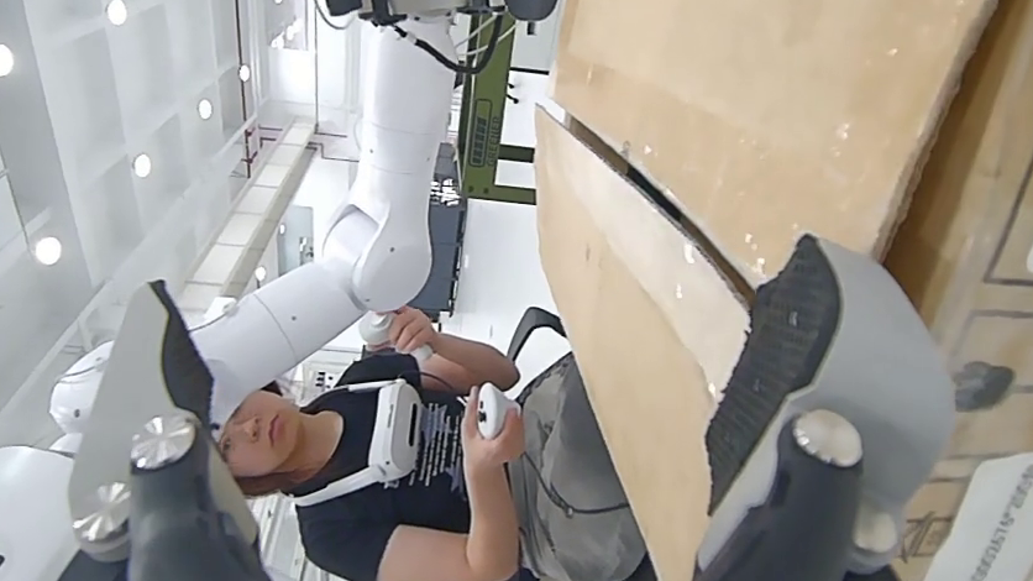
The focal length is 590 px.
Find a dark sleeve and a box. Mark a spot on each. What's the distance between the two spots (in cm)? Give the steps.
Dark sleeve: pixel (345, 544), depth ≈ 87.1 cm
Box: pixel (959, 0), depth ≈ 7.9 cm
Offset across the image ≈ 55.7 cm
Depth offset = 87.1 − 7.9 = 79.2 cm
Distance = √(offset across the image² + depth offset²) = √(55.7² + 79.2²) = 96.8 cm
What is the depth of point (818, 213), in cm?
10.9
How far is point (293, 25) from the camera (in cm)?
683.0
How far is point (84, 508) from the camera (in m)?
0.076
